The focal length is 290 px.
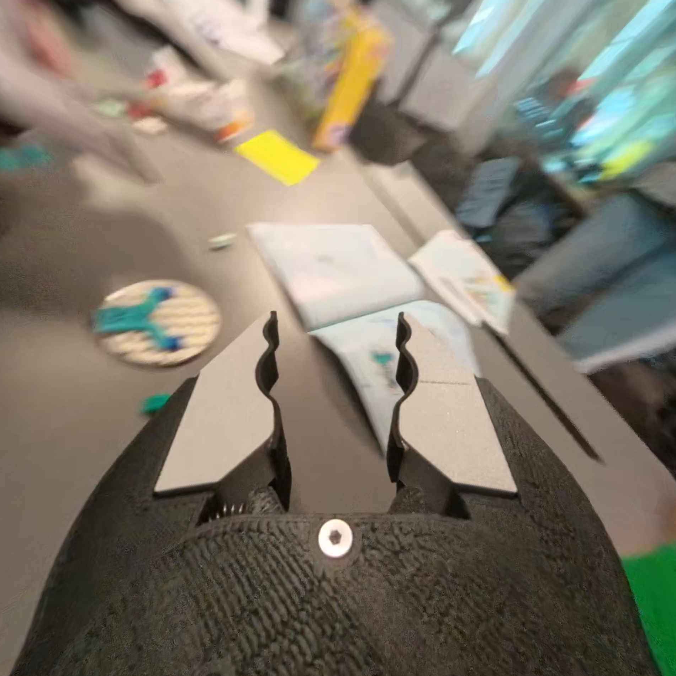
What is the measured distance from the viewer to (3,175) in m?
0.190

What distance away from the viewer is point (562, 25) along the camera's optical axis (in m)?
3.457

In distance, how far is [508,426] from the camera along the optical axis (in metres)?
0.075

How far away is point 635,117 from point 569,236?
563.7 centimetres

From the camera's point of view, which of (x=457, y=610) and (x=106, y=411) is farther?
(x=106, y=411)

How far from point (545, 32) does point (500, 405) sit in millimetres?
5767

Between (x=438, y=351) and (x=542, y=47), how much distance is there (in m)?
5.709

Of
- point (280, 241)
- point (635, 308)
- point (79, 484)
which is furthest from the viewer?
point (635, 308)

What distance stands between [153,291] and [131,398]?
0.075m

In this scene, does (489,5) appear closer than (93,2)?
No

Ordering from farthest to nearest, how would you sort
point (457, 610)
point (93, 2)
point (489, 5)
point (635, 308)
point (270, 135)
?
point (489, 5) > point (635, 308) > point (270, 135) > point (93, 2) > point (457, 610)

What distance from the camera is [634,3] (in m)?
3.669

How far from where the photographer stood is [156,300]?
19.0cm

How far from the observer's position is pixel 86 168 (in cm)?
22.4

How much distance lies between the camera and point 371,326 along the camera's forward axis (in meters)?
0.263

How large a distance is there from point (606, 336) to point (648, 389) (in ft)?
9.822

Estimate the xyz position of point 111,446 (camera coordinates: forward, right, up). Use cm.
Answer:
(14.4, -11.3, -5.4)

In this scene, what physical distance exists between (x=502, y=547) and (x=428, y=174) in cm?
353.2

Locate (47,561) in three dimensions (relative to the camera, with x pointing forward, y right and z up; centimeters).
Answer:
(11.5, -11.7, -8.9)

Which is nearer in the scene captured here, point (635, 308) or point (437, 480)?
point (437, 480)

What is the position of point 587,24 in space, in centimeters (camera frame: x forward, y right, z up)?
(379.4, 330.0, 416.7)

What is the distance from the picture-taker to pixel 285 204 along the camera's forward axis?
327mm

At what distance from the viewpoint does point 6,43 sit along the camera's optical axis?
12.9 centimetres
